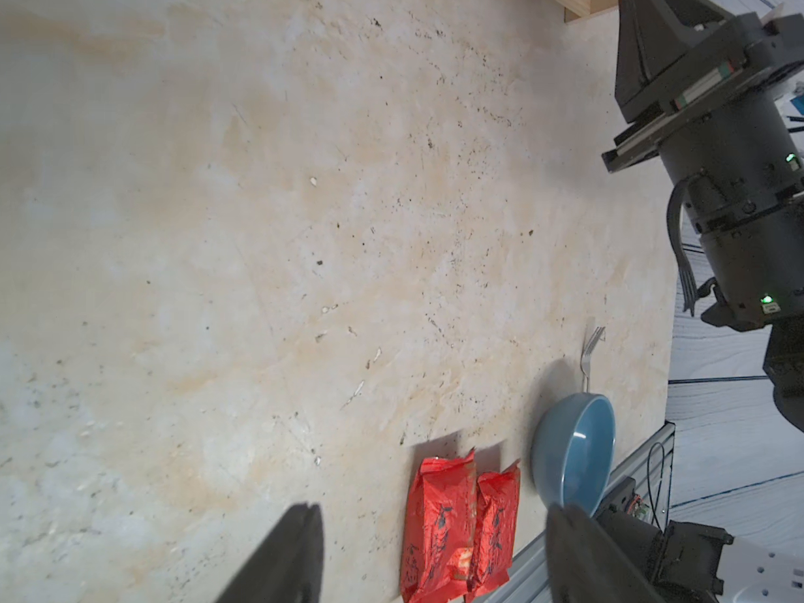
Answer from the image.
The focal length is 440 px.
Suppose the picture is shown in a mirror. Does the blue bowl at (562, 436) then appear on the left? yes
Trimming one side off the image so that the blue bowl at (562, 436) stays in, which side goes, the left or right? left
